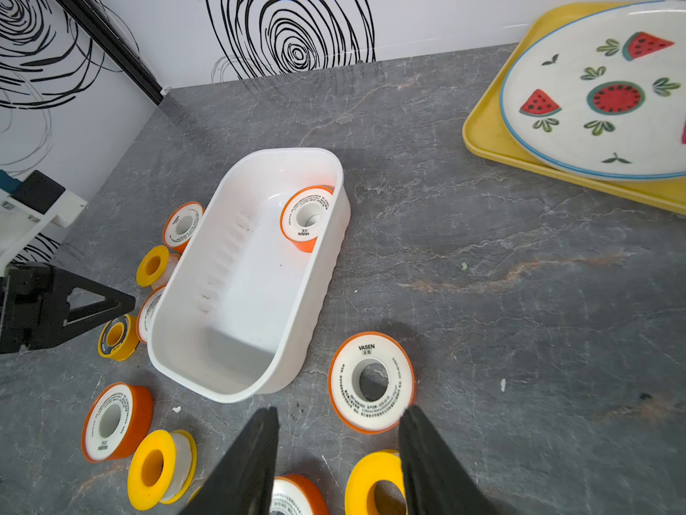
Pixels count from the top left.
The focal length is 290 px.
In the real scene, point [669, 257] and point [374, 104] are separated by 13 inches, point to point.
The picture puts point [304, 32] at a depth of 19 inches.
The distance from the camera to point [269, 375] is 9 inches.
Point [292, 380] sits 10 inches from the camera.
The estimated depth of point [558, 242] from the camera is 10 inches.
